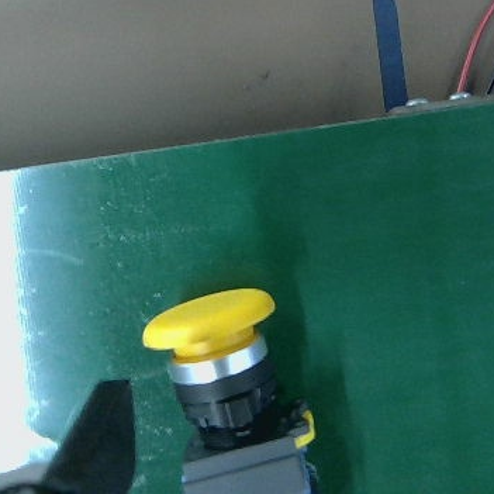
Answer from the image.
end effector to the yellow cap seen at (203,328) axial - 3 centimeters.
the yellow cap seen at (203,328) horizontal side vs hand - Left.
